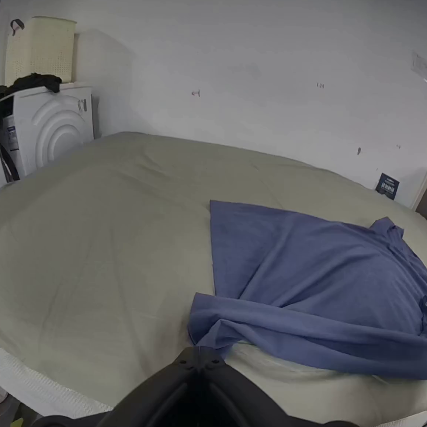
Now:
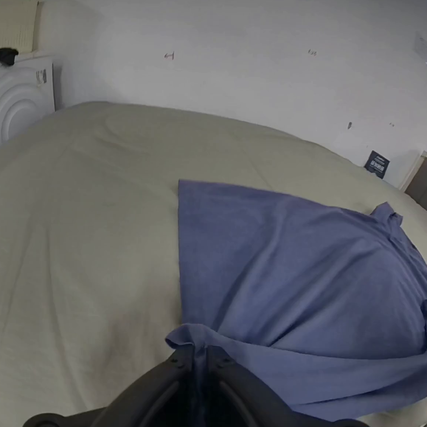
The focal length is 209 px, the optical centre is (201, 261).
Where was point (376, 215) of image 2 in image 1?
[375, 227]
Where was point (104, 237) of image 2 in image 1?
[156, 236]
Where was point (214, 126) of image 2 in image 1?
[236, 158]
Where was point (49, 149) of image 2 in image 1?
[99, 171]
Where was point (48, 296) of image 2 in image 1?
[114, 271]
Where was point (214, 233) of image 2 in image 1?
[236, 237]
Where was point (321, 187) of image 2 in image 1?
[327, 207]
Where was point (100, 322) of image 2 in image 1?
[155, 288]
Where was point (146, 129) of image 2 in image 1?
[180, 160]
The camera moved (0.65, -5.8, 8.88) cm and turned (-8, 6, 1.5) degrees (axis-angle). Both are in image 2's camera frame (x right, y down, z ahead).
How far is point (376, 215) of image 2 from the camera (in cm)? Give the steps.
In image 1: (375, 227)
Lens distortion: too large to triangulate
Depth by eye ≈ 37.6 cm
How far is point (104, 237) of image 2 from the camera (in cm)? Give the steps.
In image 1: (156, 236)
Lens distortion: too large to triangulate
Depth by eye ≈ 23.9 cm
